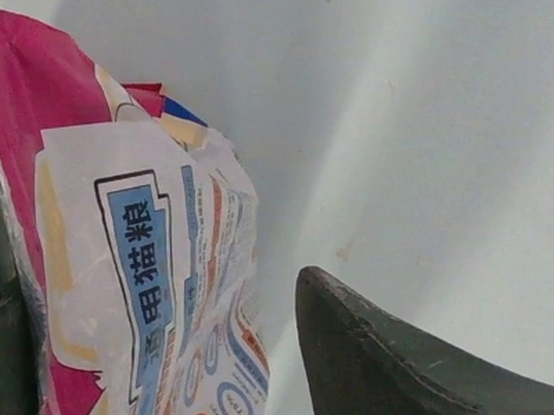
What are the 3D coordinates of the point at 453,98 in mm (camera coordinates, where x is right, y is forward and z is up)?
(132, 488, 84)

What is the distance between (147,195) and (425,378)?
0.115m

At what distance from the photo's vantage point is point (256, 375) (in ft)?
1.044

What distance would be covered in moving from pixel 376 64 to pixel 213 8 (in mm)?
129

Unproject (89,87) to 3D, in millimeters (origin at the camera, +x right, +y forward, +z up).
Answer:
(-53, 162, 34)

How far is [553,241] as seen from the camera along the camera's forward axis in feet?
1.745

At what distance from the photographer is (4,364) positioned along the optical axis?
10.2 cm

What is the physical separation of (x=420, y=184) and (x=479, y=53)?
112 mm

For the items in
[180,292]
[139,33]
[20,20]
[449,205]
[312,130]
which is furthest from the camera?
[449,205]

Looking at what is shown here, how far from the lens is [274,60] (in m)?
0.436

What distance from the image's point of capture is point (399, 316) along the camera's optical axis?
0.490 metres

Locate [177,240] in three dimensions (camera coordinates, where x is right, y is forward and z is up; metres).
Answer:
(-0.033, 0.196, -0.011)

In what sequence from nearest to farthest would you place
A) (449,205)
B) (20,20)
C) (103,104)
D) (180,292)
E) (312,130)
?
(20,20)
(103,104)
(180,292)
(312,130)
(449,205)

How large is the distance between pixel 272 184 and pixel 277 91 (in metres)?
0.067

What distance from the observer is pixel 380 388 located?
3.60 inches

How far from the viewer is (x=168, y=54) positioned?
40.9 cm

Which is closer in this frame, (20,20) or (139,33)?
(20,20)

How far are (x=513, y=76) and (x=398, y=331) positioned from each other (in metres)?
0.450

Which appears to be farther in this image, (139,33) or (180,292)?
(139,33)

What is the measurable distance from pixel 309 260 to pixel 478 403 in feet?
1.279

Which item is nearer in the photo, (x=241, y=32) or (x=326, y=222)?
(x=241, y=32)

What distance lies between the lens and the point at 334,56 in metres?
0.452

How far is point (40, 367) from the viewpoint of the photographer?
0.406 feet
